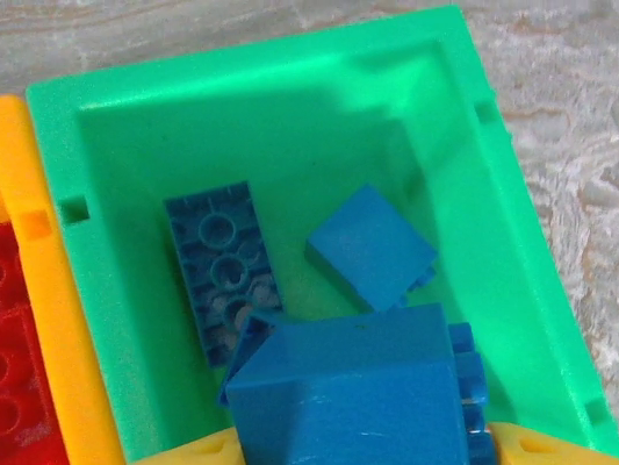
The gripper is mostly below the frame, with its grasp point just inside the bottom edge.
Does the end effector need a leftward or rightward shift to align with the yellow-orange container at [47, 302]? Going by the photo, left.
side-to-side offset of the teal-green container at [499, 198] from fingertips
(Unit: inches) For the teal-green container at [499, 198]: 1.4 inches to the right.
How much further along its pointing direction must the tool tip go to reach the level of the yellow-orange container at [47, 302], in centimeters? Looks like 2.5 centimeters.
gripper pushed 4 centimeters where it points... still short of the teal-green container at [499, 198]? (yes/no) Yes
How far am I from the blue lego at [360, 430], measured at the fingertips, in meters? About 0.021 meters straight-line.
